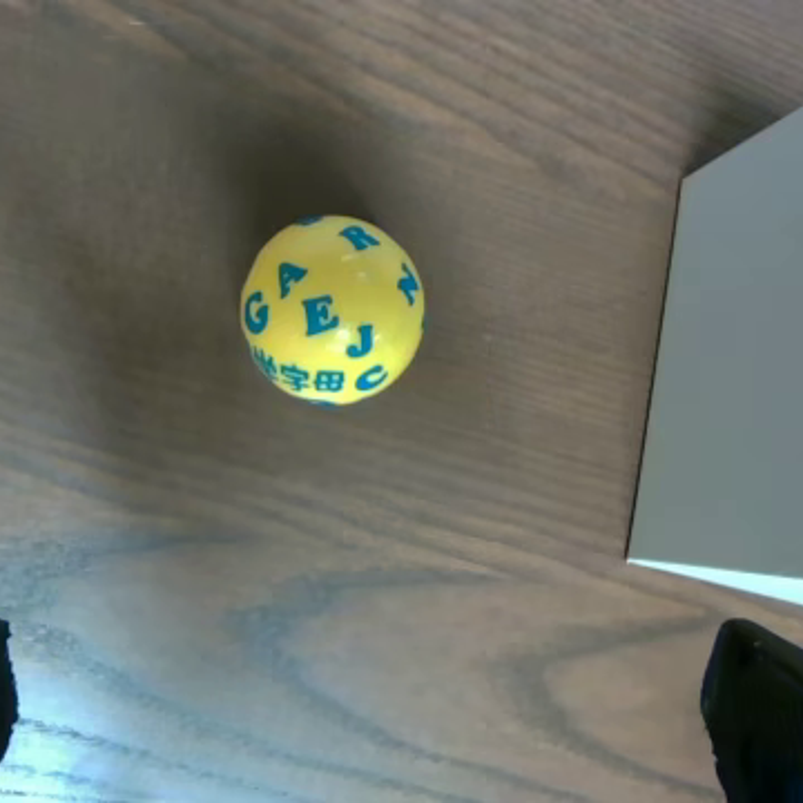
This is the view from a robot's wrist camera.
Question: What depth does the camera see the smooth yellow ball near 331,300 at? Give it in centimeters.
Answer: 23 cm

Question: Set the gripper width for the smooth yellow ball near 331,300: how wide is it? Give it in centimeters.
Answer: 6 cm

